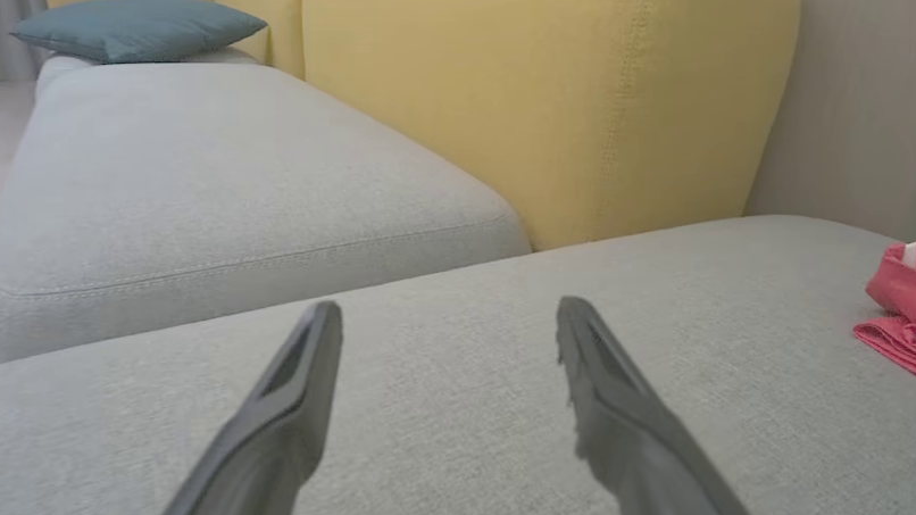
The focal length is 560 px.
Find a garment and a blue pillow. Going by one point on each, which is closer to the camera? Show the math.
Garment: at (913, 345), depth: about 32.3 cm
Blue pillow: at (155, 26), depth: about 137.1 cm
Compare the depths: 32.3 < 137.1
Closer: garment
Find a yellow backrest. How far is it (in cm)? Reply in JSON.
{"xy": [559, 38], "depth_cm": 62.3}
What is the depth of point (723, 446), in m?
0.251
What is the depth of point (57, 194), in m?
0.546
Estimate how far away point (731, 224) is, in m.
0.588
